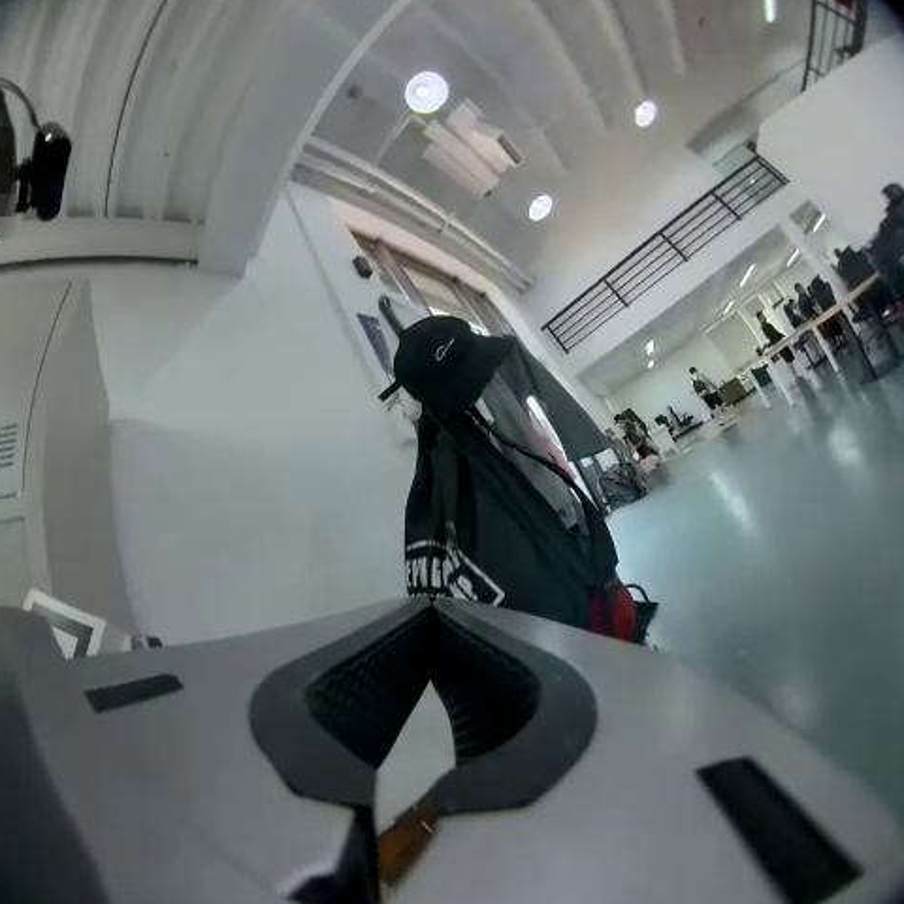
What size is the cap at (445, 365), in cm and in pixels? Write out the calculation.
Physical size: about 16.3 cm
Edge pixels: (429, 405), (464, 322)
Size in pixels = sqrt((464 - 429)^2 + (405 - 322)^2) = 90 px
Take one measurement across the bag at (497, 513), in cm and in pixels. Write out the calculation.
Physical size: about 31.4 cm
Edge pixels: (409, 496), (608, 535)
Size in pixels = sqrt((608 - 409)^2 + (535 - 496)^2) = 203 px
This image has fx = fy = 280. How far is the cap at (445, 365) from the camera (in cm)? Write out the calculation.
Distance from the camera = focal length * physical size / size in pixels = 280 * 16.3 / 90 = 50.7 cm
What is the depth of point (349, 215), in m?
2.689
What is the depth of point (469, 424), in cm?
47.4
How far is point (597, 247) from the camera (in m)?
4.291
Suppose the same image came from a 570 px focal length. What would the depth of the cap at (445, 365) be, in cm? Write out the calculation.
Distance from the camera = focal length * physical size / size in pixels = 570 * 16.3 / 90 = 103.2 cm
